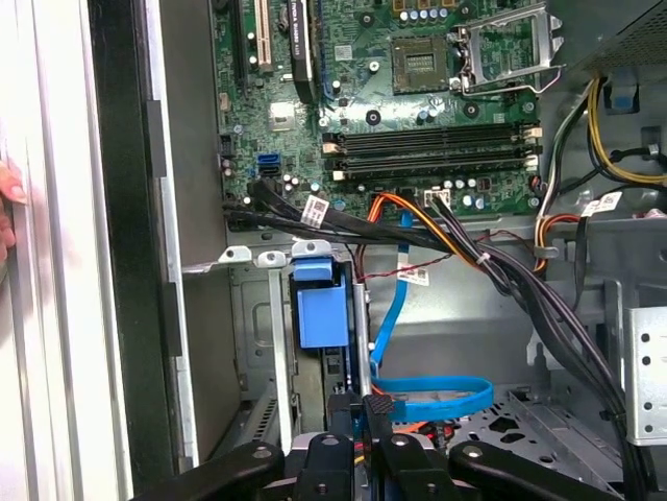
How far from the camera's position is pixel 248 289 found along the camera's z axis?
338mm

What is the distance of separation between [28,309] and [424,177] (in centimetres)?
35.0

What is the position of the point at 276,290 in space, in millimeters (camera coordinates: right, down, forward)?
(-24, 16, 186)

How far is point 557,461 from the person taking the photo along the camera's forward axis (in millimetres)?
239

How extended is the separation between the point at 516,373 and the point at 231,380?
230mm

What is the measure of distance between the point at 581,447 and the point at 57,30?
1.624 feet

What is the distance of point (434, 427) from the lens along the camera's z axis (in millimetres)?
195

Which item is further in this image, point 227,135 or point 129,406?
point 227,135

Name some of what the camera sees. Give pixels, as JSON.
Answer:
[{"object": "blue cable", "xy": [419, 383]}]

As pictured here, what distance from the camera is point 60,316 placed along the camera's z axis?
352 mm

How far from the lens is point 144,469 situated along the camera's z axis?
0.565ft

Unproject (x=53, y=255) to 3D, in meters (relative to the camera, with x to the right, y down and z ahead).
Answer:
(-0.237, 0.000, 0.350)

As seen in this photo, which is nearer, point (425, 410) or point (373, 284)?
point (425, 410)

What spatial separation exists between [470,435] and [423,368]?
0.071m

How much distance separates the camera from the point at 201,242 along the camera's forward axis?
0.257 meters

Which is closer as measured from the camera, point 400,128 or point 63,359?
point 400,128

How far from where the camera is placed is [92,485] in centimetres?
35.8

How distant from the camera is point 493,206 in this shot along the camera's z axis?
31.8 cm
